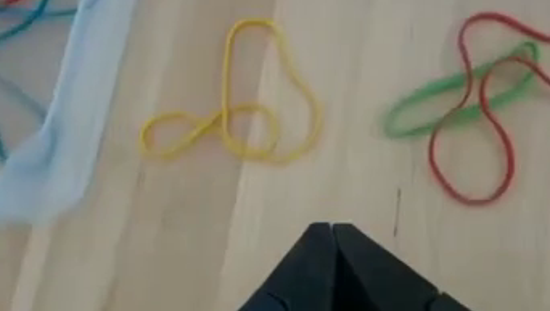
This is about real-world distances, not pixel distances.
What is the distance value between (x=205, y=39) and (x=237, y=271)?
11.3 centimetres

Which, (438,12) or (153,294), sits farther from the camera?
(438,12)

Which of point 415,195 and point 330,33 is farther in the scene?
point 330,33

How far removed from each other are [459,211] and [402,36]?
0.088 m

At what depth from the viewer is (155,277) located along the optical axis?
23.3 centimetres

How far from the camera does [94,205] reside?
242 millimetres

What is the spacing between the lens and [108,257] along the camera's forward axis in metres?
0.236

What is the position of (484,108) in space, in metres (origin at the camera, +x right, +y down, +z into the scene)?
(0.097, -0.021, 0.241)

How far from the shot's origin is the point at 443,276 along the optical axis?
0.744ft

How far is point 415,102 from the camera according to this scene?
24.5 cm

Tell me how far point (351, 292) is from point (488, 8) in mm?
215

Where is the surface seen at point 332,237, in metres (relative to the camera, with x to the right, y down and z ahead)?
(0.011, 0.015, 0.098)

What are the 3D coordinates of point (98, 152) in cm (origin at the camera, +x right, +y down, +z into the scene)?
(-8.4, -0.1, 24.8)

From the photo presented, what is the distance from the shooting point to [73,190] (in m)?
0.242

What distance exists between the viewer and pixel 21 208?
0.796 ft

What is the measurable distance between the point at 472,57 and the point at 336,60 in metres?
0.064

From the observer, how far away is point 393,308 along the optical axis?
0.070 m

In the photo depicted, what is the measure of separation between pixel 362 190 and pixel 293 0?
0.331 ft

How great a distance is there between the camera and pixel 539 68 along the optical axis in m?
0.245

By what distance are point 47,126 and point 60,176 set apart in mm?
24
